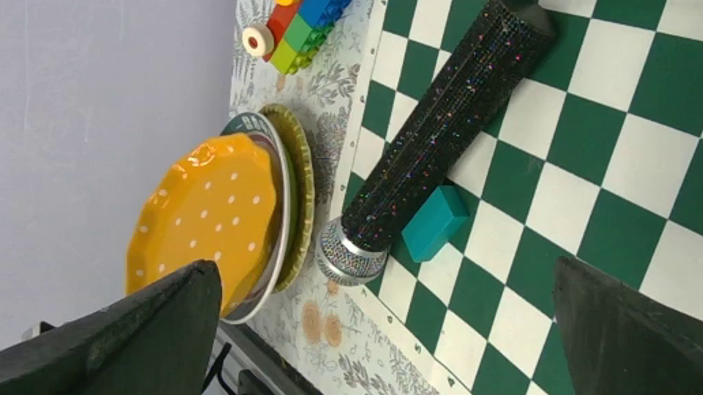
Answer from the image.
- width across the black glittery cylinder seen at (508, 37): 4 cm
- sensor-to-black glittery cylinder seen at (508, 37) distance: 29 cm
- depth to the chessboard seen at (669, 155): 25 cm
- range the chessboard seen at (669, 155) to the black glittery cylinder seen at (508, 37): 9 cm
